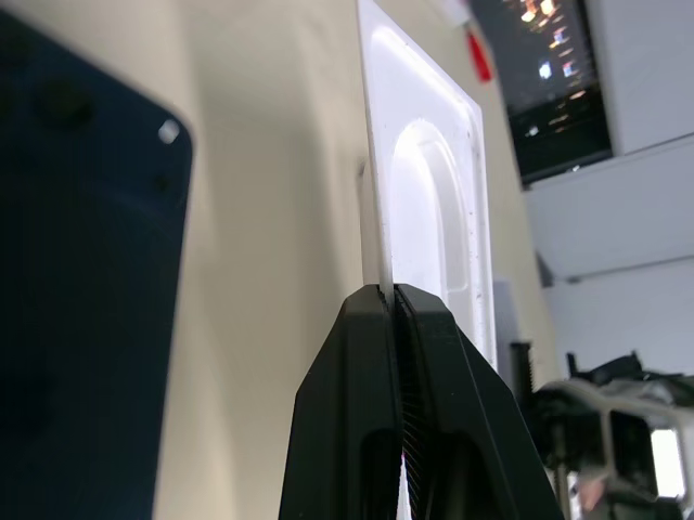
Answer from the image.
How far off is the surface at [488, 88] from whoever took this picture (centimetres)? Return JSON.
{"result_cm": 72}
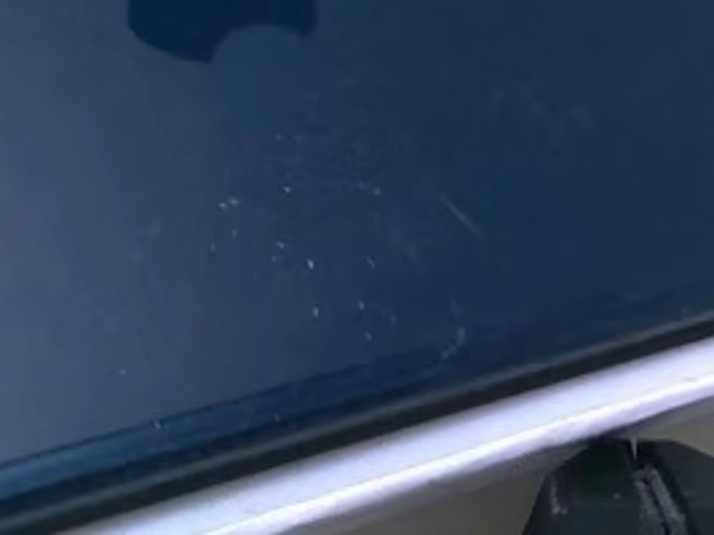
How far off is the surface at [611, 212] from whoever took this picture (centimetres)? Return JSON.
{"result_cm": 9}
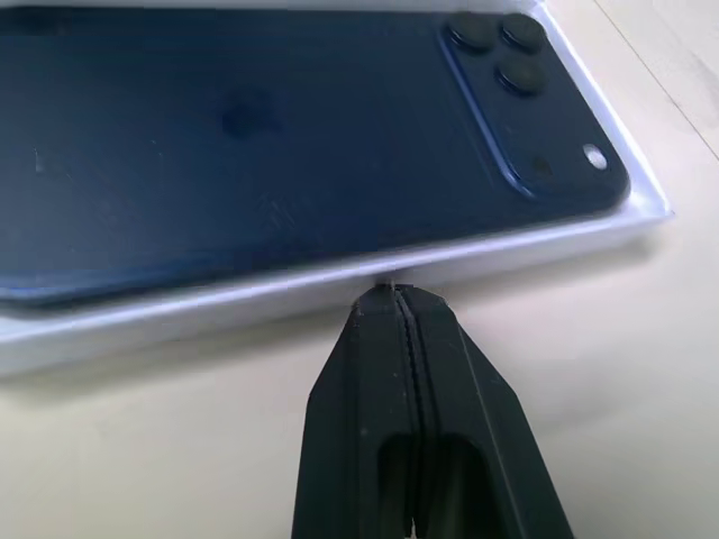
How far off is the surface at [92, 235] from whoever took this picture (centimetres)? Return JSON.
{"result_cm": 8}
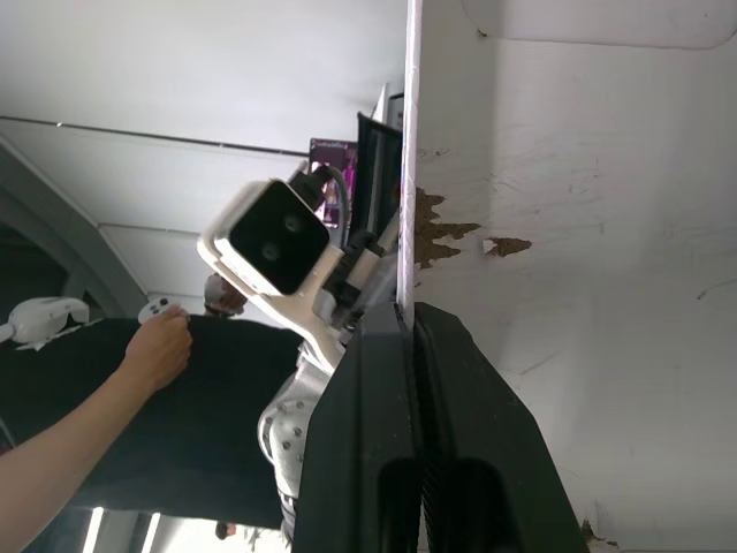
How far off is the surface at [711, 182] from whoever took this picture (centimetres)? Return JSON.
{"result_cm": 13}
